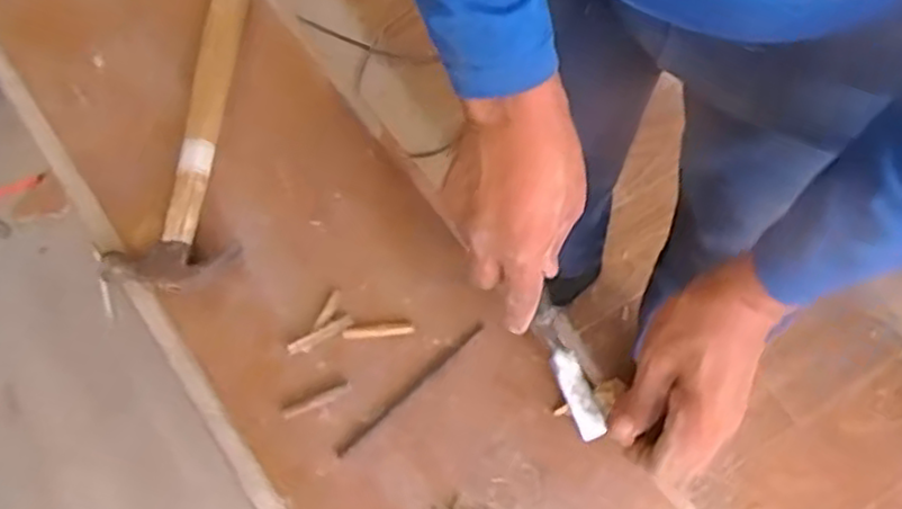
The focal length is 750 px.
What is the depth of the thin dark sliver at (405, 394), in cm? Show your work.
Edge pixels: (335, 454), (481, 322)
True span ≈ 14.4 cm
Span in the image = √((481 − 335)² + (454 − 322)²) = 197 px
Depth = focal length × true span / span in the image = 750 × 14.4 / 197 = 54.8 cm
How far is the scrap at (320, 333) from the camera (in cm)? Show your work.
Edge pixels: (288, 353), (352, 319)
True span ≈ 5.4 cm
Span in the image = √((352 − 288)² + (353 − 319)²) = 72 px
Depth = focal length × true span / span in the image = 750 × 5.4 / 72 = 56.3 cm
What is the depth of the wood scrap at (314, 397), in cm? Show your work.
Edge pixels: (281, 414), (348, 384)
True span ≈ 5.3 cm
Span in the image = √((348 − 281)² + (414 − 384)²) = 73 px
Depth = focal length × true span / span in the image = 750 × 5.3 / 73 = 54.5 cm
